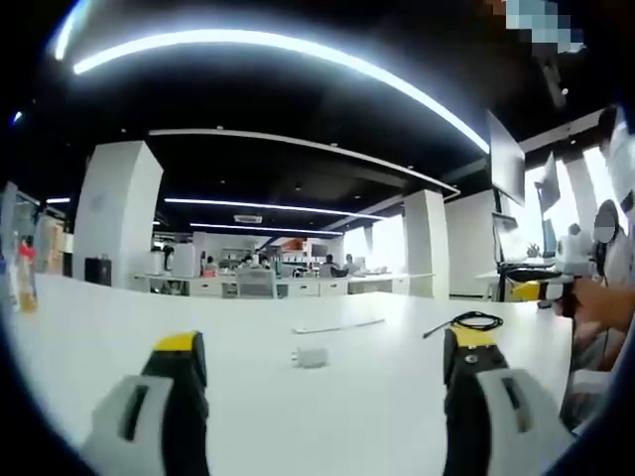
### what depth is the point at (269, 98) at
80.2 inches.

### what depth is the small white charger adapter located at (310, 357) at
12.9 inches.

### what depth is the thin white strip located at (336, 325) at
23.2 inches.

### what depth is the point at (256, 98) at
78.9 inches.

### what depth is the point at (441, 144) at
113.0 inches.

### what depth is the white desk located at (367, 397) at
8.5 inches.

